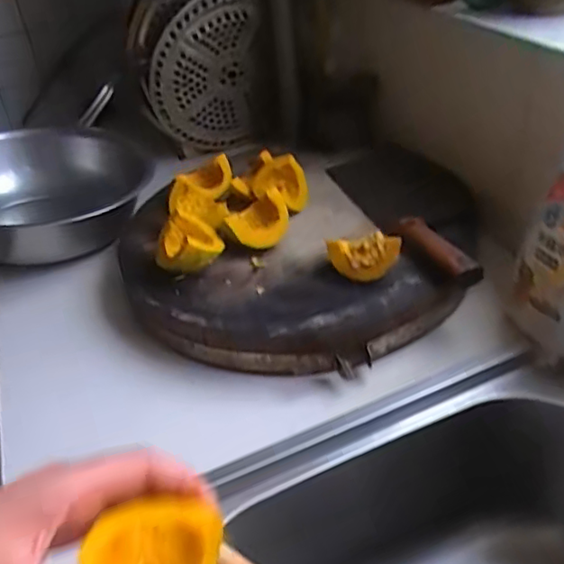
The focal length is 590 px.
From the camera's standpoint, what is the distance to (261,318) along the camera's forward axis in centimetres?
53.0

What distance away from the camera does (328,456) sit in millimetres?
470

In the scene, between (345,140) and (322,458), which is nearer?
(322,458)

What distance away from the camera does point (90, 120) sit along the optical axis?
0.88m

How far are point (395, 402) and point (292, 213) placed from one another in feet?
0.88

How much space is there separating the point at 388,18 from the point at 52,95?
2.115 ft

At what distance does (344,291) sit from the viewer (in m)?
0.55

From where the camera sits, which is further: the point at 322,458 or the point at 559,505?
the point at 559,505

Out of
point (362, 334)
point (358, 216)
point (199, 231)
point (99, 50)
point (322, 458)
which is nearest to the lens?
point (322, 458)

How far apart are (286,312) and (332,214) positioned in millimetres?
190

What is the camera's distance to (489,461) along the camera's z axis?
20.45 inches

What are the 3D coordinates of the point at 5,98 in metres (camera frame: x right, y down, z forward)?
(-0.498, -0.330, 1.059)

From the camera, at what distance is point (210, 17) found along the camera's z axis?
0.79 metres

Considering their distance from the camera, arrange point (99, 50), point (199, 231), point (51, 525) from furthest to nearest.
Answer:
point (99, 50), point (199, 231), point (51, 525)

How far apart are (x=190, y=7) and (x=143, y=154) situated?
20.9 cm

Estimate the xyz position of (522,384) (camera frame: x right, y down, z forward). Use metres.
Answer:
(0.214, 0.091, 0.524)

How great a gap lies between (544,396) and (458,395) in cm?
7.7

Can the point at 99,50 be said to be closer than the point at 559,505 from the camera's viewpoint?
No

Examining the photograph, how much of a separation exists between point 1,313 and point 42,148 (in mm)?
275

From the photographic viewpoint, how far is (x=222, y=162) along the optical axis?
732 mm

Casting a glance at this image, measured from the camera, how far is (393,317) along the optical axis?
52.6 cm

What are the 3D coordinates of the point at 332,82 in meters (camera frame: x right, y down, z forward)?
(0.074, -0.290, 0.854)

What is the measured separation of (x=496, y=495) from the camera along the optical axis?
535mm
